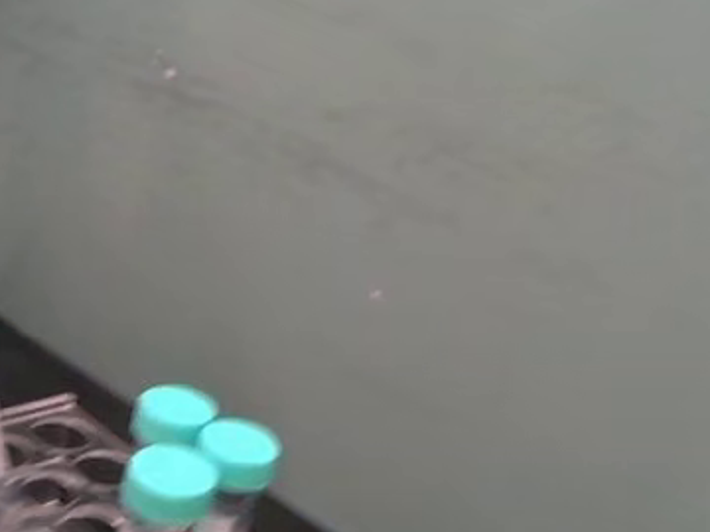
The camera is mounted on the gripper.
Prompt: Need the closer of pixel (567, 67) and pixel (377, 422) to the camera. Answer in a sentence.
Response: That would be pixel (567, 67).

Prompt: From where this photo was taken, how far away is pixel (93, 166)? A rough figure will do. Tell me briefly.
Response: Approximately 0.92 m.

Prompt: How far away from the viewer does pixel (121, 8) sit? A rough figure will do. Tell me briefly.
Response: Roughly 0.88 m.

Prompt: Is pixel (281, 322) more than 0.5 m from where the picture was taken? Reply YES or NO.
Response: YES

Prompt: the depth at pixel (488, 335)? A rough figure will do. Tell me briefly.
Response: About 0.69 m from the camera.

